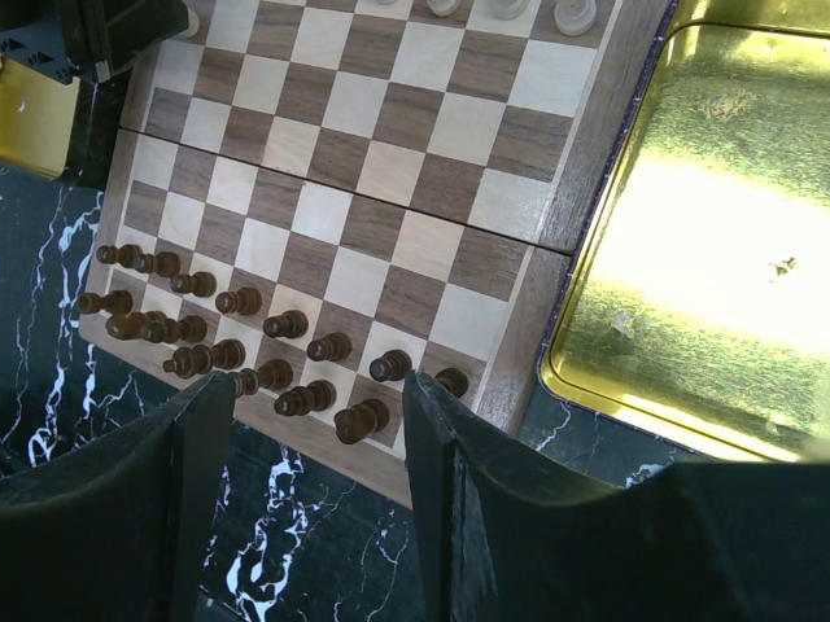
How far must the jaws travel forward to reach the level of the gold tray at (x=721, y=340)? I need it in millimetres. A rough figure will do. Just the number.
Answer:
63
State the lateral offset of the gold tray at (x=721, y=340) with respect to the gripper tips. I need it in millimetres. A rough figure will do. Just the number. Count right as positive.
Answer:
+173
